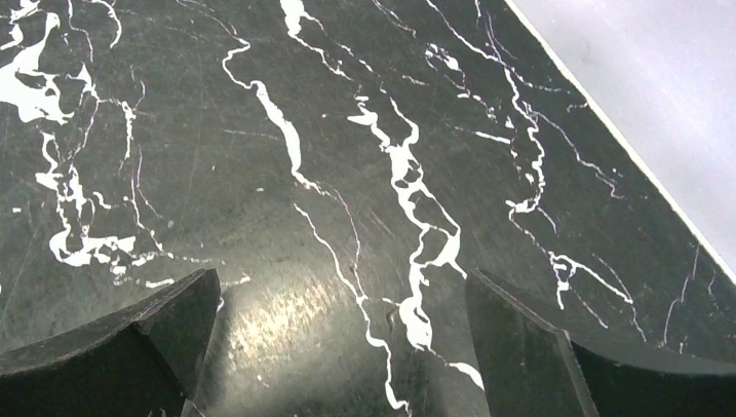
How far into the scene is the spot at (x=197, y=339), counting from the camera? From the lens, the spot at (x=197, y=339) is about 4.9 inches away.
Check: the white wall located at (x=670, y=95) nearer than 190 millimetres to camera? No
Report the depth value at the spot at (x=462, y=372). The camera sees the spot at (x=462, y=372) at a depth of 6.9 inches.
